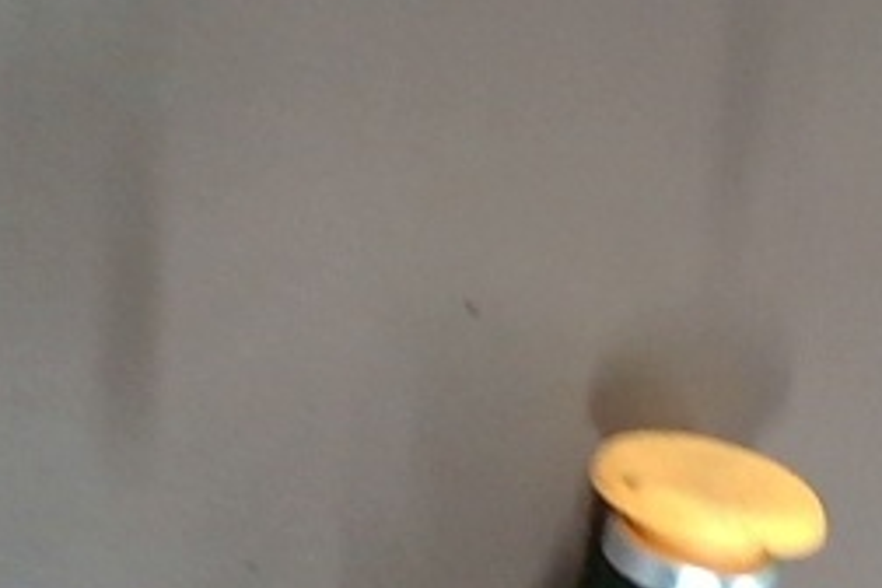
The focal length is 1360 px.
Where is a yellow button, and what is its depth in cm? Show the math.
Pixel: (701, 498)
Endpoints: (594, 468), (825, 538)
Span in pixels = sqrt((825 - 594)^2 + (538 - 468)^2) = 241 px
Real span: about 3.8 cm
Distance = focal length * real span / span in pixels = 1360 * 3.8 / 241 = 21.4 cm
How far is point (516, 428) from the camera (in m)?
0.23
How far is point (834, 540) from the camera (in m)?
0.26
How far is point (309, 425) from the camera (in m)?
0.22
